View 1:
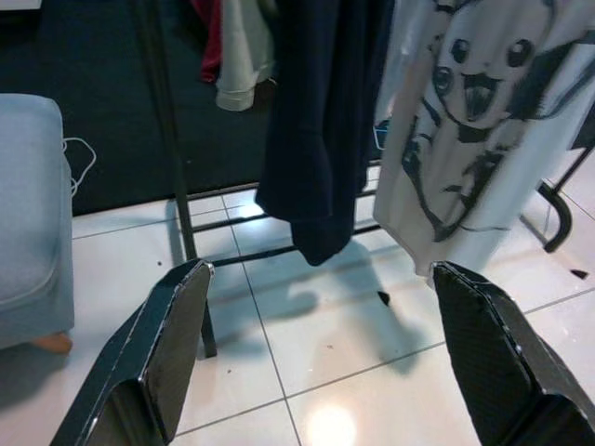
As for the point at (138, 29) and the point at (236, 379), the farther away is the point at (236, 379).
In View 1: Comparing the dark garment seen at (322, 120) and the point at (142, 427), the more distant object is the dark garment seen at (322, 120).
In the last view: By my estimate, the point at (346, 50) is 48.2 centimetres from the camera.
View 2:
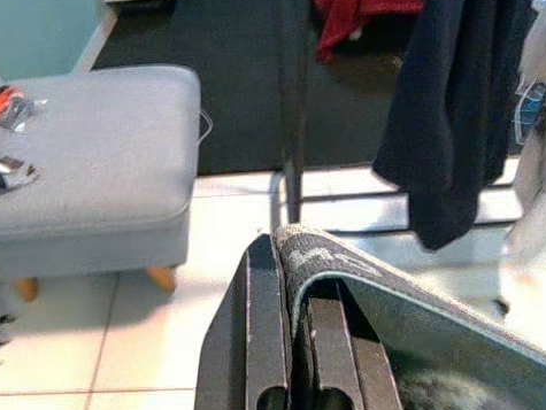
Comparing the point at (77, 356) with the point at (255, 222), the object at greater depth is the point at (255, 222).
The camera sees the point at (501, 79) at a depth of 74.8 centimetres.
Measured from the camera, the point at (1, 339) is 101.9 centimetres away.
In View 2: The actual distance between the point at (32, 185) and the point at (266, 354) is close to 88.6 centimetres.
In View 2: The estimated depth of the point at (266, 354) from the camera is 7.0 centimetres.
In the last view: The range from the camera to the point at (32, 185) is 83.6 centimetres.
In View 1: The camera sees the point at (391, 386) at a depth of 82.6 centimetres.
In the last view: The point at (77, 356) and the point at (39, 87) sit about 64.0 centimetres from each other.
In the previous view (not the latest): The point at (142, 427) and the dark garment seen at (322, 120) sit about 45.9 centimetres from each other.
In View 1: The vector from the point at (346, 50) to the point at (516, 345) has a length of 47.4 centimetres.
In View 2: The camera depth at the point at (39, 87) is 110.5 centimetres.
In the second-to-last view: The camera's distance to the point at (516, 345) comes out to 7.4 centimetres.
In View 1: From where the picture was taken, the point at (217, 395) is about 77.9 centimetres away.
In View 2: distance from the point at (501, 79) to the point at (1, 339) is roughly 112.0 centimetres
